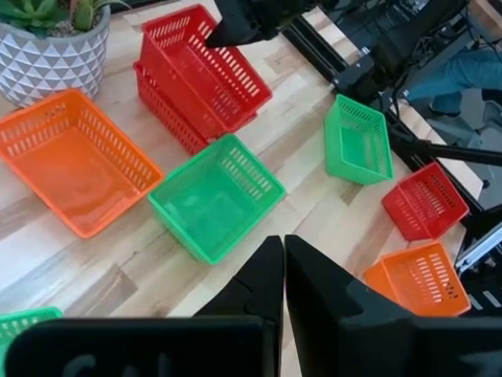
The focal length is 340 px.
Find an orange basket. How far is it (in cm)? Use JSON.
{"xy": [58, 141], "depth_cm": 41.0}
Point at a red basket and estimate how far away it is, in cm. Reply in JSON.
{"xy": [209, 82], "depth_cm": 52.3}
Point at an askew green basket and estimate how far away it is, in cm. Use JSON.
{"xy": [356, 129], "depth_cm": 68.0}
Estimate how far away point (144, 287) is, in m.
0.388
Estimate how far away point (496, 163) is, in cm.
62.8
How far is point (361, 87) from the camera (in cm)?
69.4
